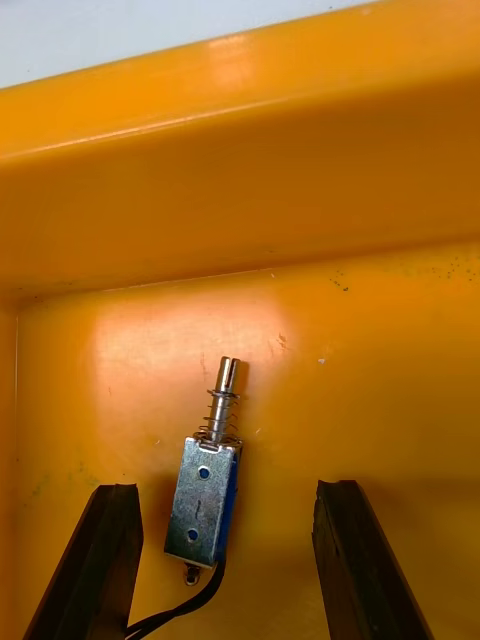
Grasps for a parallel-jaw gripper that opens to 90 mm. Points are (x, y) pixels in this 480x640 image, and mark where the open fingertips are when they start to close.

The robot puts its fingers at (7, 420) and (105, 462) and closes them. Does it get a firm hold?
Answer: No

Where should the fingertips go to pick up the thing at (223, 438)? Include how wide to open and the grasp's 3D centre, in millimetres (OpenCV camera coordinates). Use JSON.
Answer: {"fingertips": [[154, 437], [283, 469]], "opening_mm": 38, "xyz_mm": [-4, 41, 112]}

